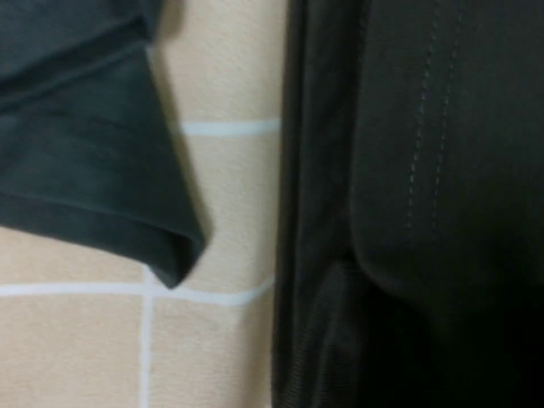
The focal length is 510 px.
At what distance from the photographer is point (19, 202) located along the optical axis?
117mm

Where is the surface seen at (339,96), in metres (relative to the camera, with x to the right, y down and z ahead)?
(0.015, -0.025, 0.118)

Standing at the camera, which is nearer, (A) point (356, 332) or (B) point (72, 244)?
(A) point (356, 332)

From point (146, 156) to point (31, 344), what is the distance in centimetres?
5.4

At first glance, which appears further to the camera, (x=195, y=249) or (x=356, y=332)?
(x=195, y=249)

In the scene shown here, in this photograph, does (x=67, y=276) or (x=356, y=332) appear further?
(x=67, y=276)

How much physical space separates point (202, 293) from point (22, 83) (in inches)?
2.45

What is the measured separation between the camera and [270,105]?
122 millimetres

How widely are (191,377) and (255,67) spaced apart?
0.262 feet

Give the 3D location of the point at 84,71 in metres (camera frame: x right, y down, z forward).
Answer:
(-0.040, -0.028, 0.111)

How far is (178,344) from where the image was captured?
0.430ft

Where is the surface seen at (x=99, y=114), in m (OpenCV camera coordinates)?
(-0.038, -0.020, 0.116)

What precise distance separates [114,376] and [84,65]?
7.6 centimetres

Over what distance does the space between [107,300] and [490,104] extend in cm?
10.5

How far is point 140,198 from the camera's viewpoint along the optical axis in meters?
0.120

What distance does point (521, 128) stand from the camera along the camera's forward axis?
0.128 meters

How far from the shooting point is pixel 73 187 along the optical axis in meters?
0.117

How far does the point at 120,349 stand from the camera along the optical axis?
5.09 inches

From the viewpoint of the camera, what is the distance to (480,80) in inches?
4.88

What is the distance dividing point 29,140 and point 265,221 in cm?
5.6

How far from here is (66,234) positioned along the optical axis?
11.9 centimetres
